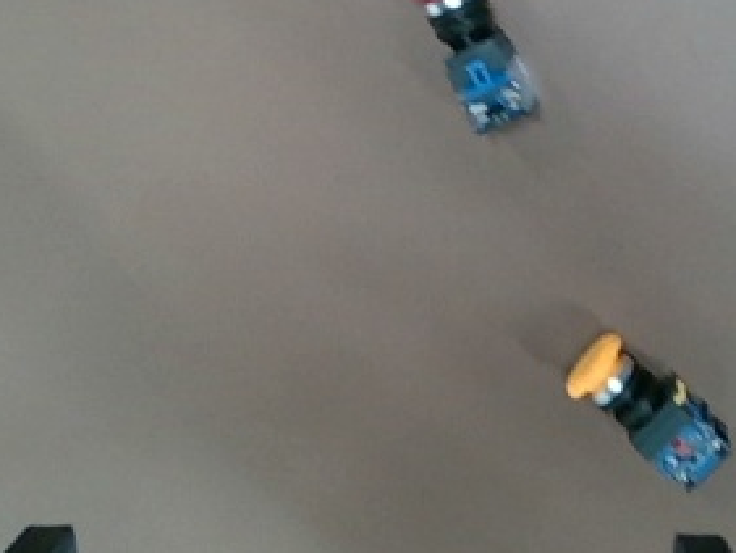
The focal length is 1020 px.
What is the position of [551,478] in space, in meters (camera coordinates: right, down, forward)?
(0.100, 0.108, 0.552)

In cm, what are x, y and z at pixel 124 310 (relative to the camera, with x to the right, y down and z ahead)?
(-13.9, 1.8, 60.3)

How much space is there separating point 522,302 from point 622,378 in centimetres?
6.6

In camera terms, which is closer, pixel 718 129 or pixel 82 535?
pixel 718 129

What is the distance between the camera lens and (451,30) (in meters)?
0.469

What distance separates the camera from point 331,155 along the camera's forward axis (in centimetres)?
53.9

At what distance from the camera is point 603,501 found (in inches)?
21.51

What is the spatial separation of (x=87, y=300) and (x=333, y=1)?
0.231 m

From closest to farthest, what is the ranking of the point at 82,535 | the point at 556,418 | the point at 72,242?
the point at 556,418, the point at 72,242, the point at 82,535

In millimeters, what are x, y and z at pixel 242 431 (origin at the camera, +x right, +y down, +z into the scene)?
(-71, 88, 601)

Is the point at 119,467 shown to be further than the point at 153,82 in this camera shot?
Yes

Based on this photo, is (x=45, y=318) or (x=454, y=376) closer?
(x=454, y=376)

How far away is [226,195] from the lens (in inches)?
22.18

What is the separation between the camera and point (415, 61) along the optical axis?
0.511 meters

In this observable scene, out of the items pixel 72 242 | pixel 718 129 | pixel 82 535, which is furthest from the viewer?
pixel 82 535

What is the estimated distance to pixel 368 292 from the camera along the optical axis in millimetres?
554

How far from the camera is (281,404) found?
0.589 meters

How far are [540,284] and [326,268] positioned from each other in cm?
11.7

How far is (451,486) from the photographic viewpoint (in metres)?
0.571

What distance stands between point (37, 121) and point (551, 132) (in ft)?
0.959

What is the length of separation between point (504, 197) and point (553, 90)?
0.061m

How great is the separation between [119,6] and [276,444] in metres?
0.260

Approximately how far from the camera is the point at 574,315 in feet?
1.716
